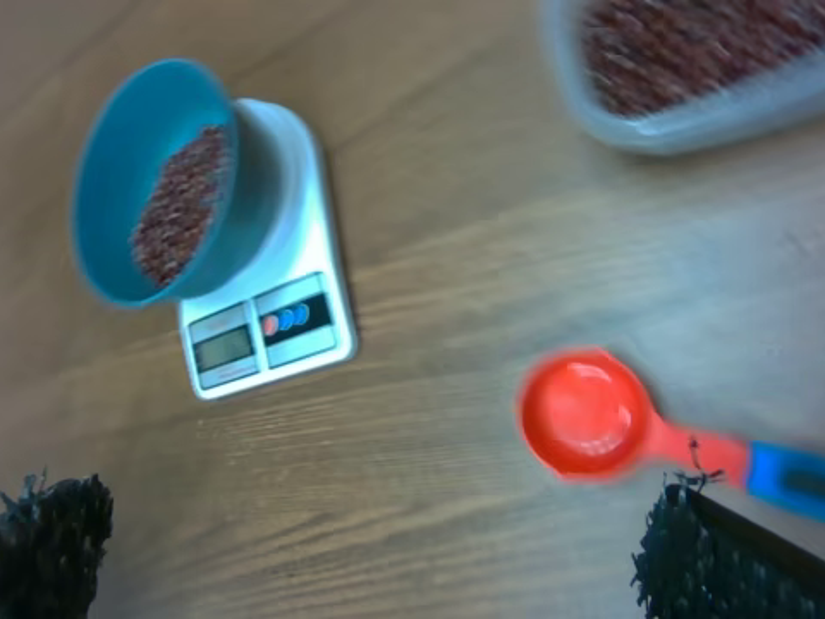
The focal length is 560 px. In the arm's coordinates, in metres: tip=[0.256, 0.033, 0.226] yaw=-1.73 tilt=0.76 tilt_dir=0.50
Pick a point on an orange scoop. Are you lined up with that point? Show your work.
Orange scoop: pixel (597, 430)
Spot straight below the gripper: (601, 431)
Error right in the image ≈ -0.002 m
Error up in the image ≈ 0.000 m
Image right, in the arm's axes = (cos(yaw), sin(yaw)) = (cos(-1.73), sin(-1.73)) = (-0.159, -0.987)
Image up, in the arm's axes = (-sin(yaw), cos(yaw)) = (0.987, -0.159)
Move = error right × image right + error up × image up = -0.002 × (-0.159, -0.987) + 0.000 × (0.987, -0.159) = (0.000, 0.002) m
Target = tip + move = (0.256, 0.033) + (0.000, 0.002) = (0.256, 0.035) m
Length of the move = √(0.000² + 0.002²) = 0.002 m
Lined up (within 0.02 m)? 0.002 < 0.02, so yes
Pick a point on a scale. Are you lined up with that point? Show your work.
Scale: pixel (268, 329)
Spot straight below the gripper: (601, 431)
Error right in the image ≈ -0.228 m
Error up in the image ≈ 0.063 m
Image right, in the arm's axes = (cos(yaw), sin(yaw)) = (cos(-1.73), sin(-1.73)) = (-0.159, -0.987)
Image up, in the arm's axes = (-sin(yaw), cos(yaw)) = (0.987, -0.159)
Move = error right × image right + error up × image up = -0.228 × (-0.159, -0.987) + 0.063 × (0.987, -0.159) = (0.098, 0.215) m
Target = tip + move = (0.256, 0.033) + (0.098, 0.215) = (0.354, 0.248) m
Length of the move = √(0.098² + 0.215²) = 0.236 m
Lined up (within 0.02 m)? 0.236 ≥ 0.02, so no
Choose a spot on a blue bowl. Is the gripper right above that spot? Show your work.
Blue bowl: pixel (169, 100)
Spot straight below the gripper: (601, 431)
Error right in the image ≈ -0.280 m
Error up in the image ≈ 0.229 m
Image right, in the arm's axes = (cos(yaw), sin(yaw)) = (cos(-1.73), sin(-1.73)) = (-0.159, -0.987)
Image up, in the arm's axes = (-sin(yaw), cos(yaw)) = (0.987, -0.159)
Move = error right × image right + error up × image up = -0.280 × (-0.159, -0.987) + 0.229 × (0.987, -0.159) = (0.271, 0.240) m
Target = tip + move = (0.256, 0.033) + (0.271, 0.240) = (0.527, 0.273) m
Length of the move = √(0.271² + 0.240²) = 0.362 m
Lined up (within 0.02 m)? 0.362 ≥ 0.02, so no
